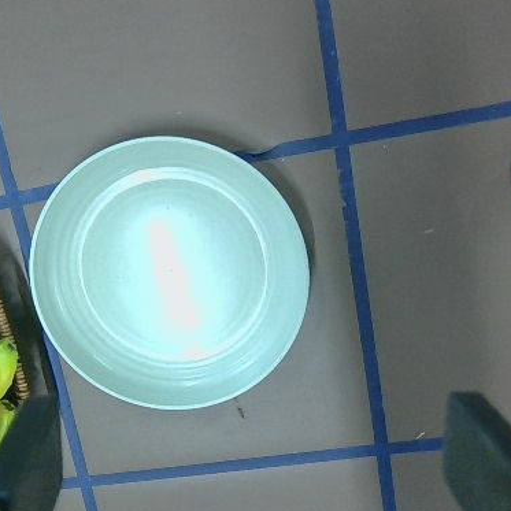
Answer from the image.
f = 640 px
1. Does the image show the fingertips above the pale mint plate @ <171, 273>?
no
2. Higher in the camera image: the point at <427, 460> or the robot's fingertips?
the robot's fingertips
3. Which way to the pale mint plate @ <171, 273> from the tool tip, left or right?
left
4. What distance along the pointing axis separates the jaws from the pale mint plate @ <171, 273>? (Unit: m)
0.301
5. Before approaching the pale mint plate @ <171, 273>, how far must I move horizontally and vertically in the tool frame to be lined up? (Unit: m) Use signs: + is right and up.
(-0.042, -0.040)
